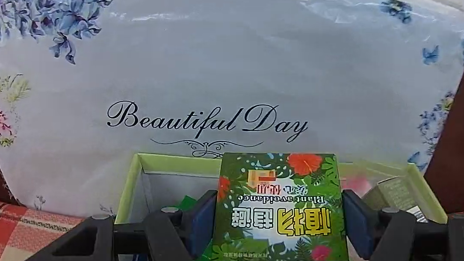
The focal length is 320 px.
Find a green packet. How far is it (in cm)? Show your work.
Pixel: (278, 206)
Edge pixels: (215, 213), (342, 214)
Apparent span = sqrt((342 - 215)**2 + (214 - 213)**2) = 127 px
Actual span ~ 5.5 cm
Distance from the camera = focal length * actual span / apparent span = 320 * 5.5 / 127 = 13.9 cm
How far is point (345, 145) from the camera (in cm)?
29.7
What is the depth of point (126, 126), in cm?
25.1
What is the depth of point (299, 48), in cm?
24.3
